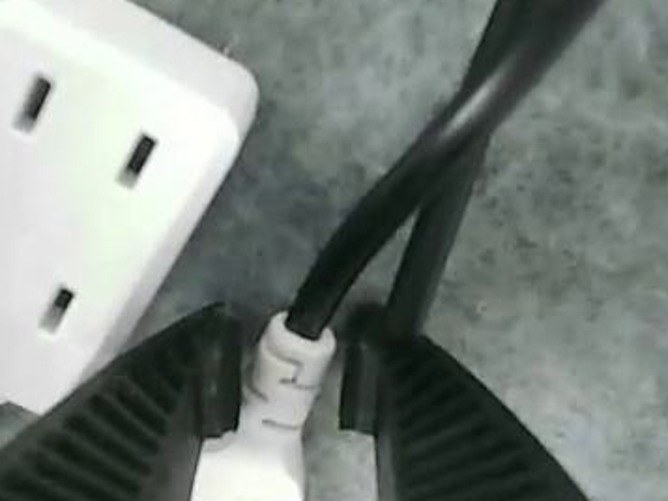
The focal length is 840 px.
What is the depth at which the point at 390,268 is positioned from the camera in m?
0.12

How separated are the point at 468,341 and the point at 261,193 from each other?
0.121ft

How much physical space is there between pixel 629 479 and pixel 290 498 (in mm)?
53

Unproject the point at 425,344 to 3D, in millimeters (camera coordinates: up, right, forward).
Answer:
(-12, 12, 110)

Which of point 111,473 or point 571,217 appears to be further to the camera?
point 571,217

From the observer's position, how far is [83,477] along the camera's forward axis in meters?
0.09

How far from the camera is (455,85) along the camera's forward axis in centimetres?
10.6

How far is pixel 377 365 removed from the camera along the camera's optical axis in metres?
0.11

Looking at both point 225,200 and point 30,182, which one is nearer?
point 30,182

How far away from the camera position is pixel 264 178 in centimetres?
11.1

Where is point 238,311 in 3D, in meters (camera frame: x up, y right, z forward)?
(-0.009, -0.014, 0.120)

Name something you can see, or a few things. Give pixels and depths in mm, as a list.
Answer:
- white outlet block (70,186): 89 mm

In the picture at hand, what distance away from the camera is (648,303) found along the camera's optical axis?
0.392 ft

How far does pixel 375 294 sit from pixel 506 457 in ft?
0.11

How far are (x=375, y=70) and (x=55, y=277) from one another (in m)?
0.05

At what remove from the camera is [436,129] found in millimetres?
97

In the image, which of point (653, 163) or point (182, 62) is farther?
point (653, 163)

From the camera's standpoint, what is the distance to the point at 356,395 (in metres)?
0.11
